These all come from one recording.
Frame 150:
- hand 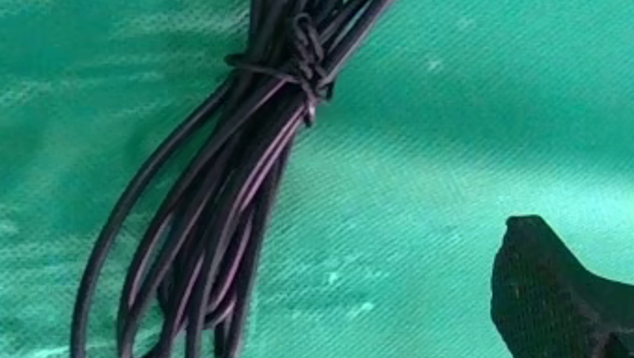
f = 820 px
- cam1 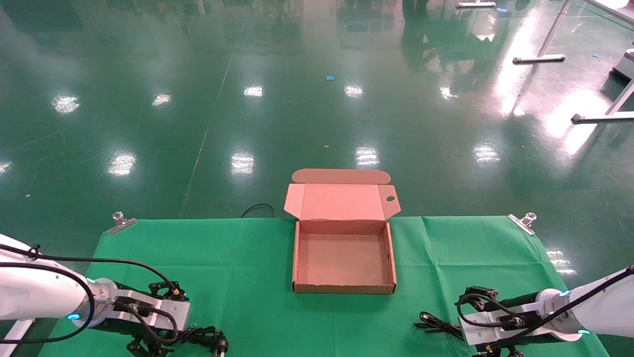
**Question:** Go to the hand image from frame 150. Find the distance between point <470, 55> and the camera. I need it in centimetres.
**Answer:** 16.7 cm

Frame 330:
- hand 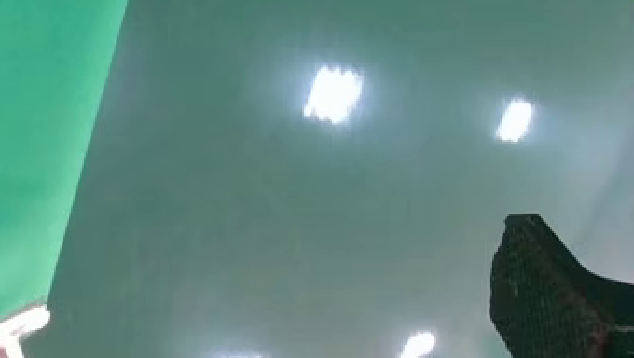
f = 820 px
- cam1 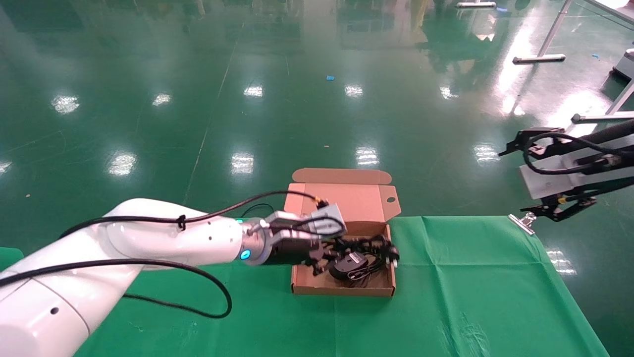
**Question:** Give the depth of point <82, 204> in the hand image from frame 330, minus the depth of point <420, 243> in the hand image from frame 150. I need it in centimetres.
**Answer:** 33.2 cm

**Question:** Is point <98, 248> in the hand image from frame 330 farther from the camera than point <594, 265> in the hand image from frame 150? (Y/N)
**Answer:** Y

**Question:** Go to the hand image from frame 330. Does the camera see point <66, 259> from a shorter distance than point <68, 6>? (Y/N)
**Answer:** N

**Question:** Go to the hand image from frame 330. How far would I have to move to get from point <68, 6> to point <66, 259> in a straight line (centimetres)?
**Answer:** 16.7 cm

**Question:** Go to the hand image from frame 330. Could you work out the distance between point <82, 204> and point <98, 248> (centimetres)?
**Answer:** 3.8 cm

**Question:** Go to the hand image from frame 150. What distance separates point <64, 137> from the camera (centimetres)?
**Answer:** 13.8 cm

